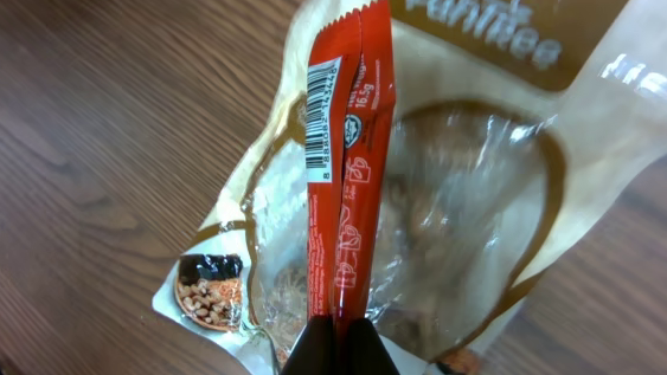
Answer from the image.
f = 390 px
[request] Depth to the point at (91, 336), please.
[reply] From the lens, the point at (91, 336) is about 260 mm away.
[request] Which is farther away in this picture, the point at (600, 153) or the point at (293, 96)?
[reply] Ranking the point at (600, 153) and the point at (293, 96) by depth, the farther comes out as the point at (293, 96).
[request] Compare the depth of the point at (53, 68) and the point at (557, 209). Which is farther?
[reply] Of the point at (53, 68) and the point at (557, 209), the one sitting further away is the point at (53, 68).
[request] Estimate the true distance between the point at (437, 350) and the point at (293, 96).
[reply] The real-world distance between the point at (437, 350) and the point at (293, 96) is approximately 122 mm.
